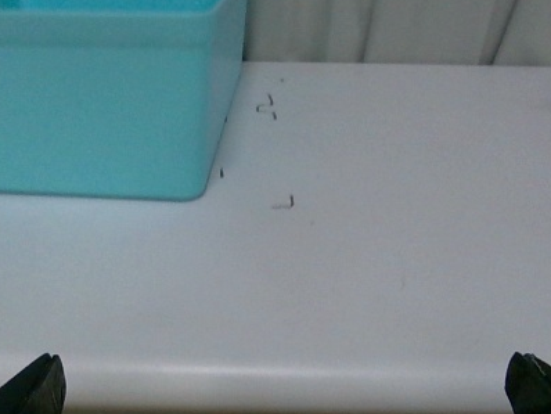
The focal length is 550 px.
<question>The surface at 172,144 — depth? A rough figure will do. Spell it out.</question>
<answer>Thirty-three centimetres</answer>
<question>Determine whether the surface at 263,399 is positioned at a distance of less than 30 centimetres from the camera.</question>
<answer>Yes</answer>
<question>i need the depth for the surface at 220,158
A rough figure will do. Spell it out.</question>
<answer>Forty-two centimetres</answer>
